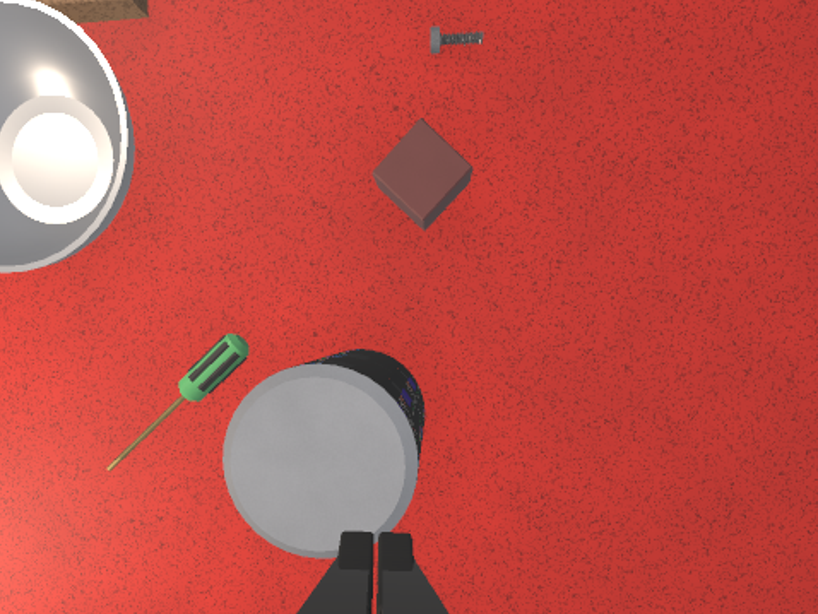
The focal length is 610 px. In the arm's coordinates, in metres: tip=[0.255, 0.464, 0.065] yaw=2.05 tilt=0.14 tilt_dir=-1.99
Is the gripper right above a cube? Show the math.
Cube: pixel (423, 175)
Spot straight below the gripper: (399, 473)
Offset right in the image: about 0.002 m
Offset up in the image: about 0.114 m
Image right, in the arm's axes = (cos(yaw), sin(yaw)) = (cos(2.05), sin(2.05)) = (-0.461, 0.887)
Image up, in the arm's axes = (-sin(yaw), cos(yaw)) = (-0.887, -0.461)
Move = offset right * image right + offset up * image up = 0.002 * (-0.461, 0.887) + 0.114 * (-0.887, -0.461) = (-0.102, -0.051) m
Goal = tip + move = (0.255, 0.464) + (-0.102, -0.051) = (0.153, 0.413) m
Distance to move = sqrt((-0.102)^2 + (-0.051)^2) = 0.114 m
Lined up (within 0.02 m)? 0.114 >= 0.02, so no
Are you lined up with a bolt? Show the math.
Bolt: pixel (452, 38)
Spot straight below the gripper: (399, 473)
Offset right in the image: about 0.013 m
Offset up in the image: about 0.183 m
Image right, in the arm's axes = (cos(yaw), sin(yaw)) = (cos(2.05), sin(2.05)) = (-0.461, 0.887)
Image up, in the arm's axes = (-sin(yaw), cos(yaw)) = (-0.887, -0.461)
Move = offset right * image right + offset up * image up = 0.013 * (-0.461, 0.887) + 0.183 * (-0.887, -0.461) = (-0.168, -0.073) m
Goal = tip + move = (0.255, 0.464) + (-0.168, -0.073) = (0.087, 0.391) m
Distance to move = sqrt((-0.168)^2 + (-0.073)^2) = 0.183 m
Lined up (within 0.02 m)? 0.183 >= 0.02, so no
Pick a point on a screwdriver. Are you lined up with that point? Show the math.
Screwdriver: pixel (201, 380)
Spot straight below the gripper: (399, 473)
Offset right in the image: about -0.109 m
Offset up in the image: about 0.016 m
Image right, in the arm's axes = (cos(yaw), sin(yaw)) = (cos(2.05), sin(2.05)) = (-0.461, 0.887)
Image up, in the arm's axes = (-sin(yaw), cos(yaw)) = (-0.887, -0.461)
Move = offset right * image right + offset up * image up = -0.109 * (-0.461, 0.887) + 0.016 * (-0.887, -0.461) = (0.036, -0.104) m
Goal = tip + move = (0.255, 0.464) + (0.036, -0.104) = (0.291, 0.360) m
Distance to move = sqrt(0.036^2 + (-0.104)^2) = 0.110 m
Lined up (within 0.02 m)? 0.110 >= 0.02, so no
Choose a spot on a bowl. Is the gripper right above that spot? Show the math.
Bowl: pixel (4, 134)
Spot straight below the gripper: (399, 473)
Offset right in the image: about -0.220 m
Offset up in the image: about 0.141 m
Image right, in the arm's axes = (cos(yaw), sin(yaw)) = (cos(2.05), sin(2.05)) = (-0.461, 0.887)
Image up, in the arm's axes = (-sin(yaw), cos(yaw)) = (-0.887, -0.461)
Move = offset right * image right + offset up * image up = -0.220 * (-0.461, 0.887) + 0.141 * (-0.887, -0.461) = (-0.024, -0.260) m
Goal = tip + move = (0.255, 0.464) + (-0.024, -0.260) = (0.231, 0.204) m
Distance to move = sqrt((-0.024)^2 + (-0.260)^2) = 0.261 m
Lined up (within 0.02 m)? 0.261 >= 0.02, so no
